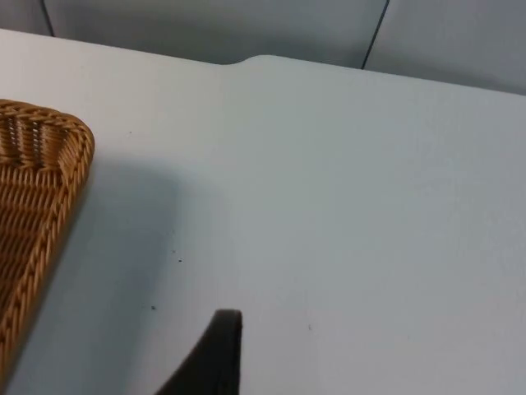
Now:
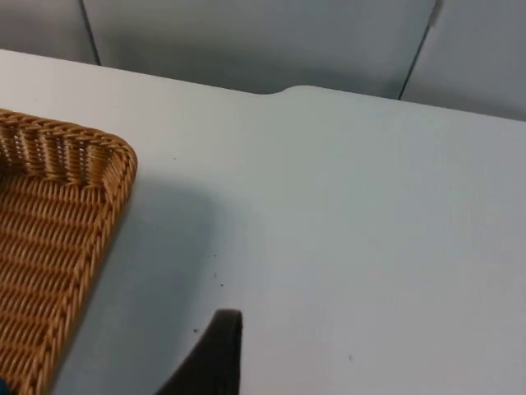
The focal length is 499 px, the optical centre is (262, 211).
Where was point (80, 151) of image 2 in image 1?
[34, 131]
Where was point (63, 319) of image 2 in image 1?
[17, 309]
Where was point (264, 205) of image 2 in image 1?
[228, 184]
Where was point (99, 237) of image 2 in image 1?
[54, 222]
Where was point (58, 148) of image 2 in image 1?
[11, 129]
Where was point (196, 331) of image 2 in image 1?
[160, 314]
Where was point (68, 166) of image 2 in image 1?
[22, 148]
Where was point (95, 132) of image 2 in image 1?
[50, 112]
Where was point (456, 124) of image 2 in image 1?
[422, 97]
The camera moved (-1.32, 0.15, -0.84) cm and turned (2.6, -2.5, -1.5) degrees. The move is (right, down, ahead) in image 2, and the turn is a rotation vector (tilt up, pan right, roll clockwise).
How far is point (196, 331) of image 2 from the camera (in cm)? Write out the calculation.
In image 1: (160, 314)
Lens distortion: small
Without the rotation = (160, 314) rotated by (-2.6, 2.5, 1.5) degrees = (179, 334)
Shift in x = 179 - 196 = -17 px
Pixels from centre = 179 - 262 = -83 px
Depth = (focal length * move right - pixels from centre * move ahead) / shift = (499 * (-1.32) - (-83) * (-0.84)) / (-17) = (-658.68 - 69.72) / (-17) = -728.4 / (-17) = 42.8 cm
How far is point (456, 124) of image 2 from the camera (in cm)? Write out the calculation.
In image 1: (422, 97)
Lens distortion: small
Without the rotation = (422, 97) rotated by (-2.6, 2.5, 1.5) degrees = (447, 124)
Shift in x = 447 - 456 = -9 px, too small to triangulate
Depth by eye ≈ 57.0 cm
